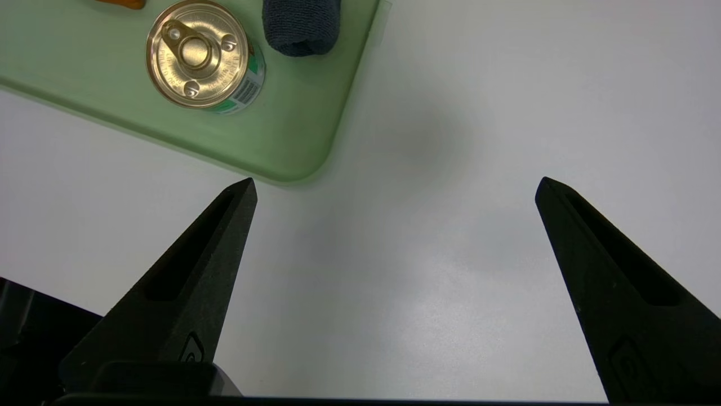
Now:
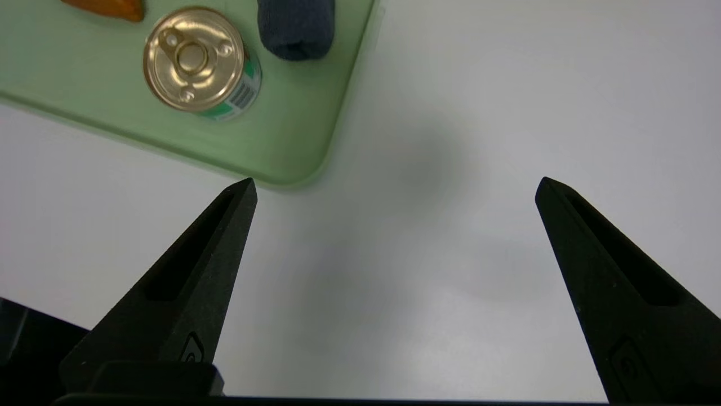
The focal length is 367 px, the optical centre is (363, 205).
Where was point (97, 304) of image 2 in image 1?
[105, 290]
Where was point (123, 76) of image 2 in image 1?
[124, 66]
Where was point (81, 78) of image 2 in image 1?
[82, 66]
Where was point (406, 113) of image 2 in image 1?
[410, 111]
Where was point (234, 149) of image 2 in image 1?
[238, 143]
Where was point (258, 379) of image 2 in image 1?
[261, 365]
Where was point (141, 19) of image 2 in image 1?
[141, 7]
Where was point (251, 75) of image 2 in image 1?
[255, 71]
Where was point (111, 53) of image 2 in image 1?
[112, 41]
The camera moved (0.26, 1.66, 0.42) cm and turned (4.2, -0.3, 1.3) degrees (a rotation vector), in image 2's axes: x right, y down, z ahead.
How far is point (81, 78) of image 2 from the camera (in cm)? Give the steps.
In image 1: (82, 66)
Lens distortion: small
Corrected for the turn = (82, 66) rotated by (-4.2, 0.3, -1.3) degrees = (89, 103)
Disparity in y = 103 - 78 = 25 px
Pixels from centre = 103 - 205 = -102 px
Depth = (focal length × move down - pixels from centre × move ahead) / disparity = (367 × 1.66 - (-102) × 0.42) / 25 = (609.22 - (-42.84)) / 25 = 652.06 / 25 = 26.1 cm
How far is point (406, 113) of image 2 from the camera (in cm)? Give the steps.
In image 1: (410, 111)
Lens distortion: small
Corrected for the turn = (410, 111) rotated by (-4.2, 0.3, -1.3) degrees = (409, 138)
Disparity in y = 138 - 113 = 25 px
Pixels from centre = 138 - 205 = -67 px
Depth = (focal length × move down - pixels from centre × move ahead) / disparity = (367 × 1.66 - (-67) × 0.42) / 25 = (609.22 - (-28.14)) / 25 = 637.36 / 25 = 25.5 cm
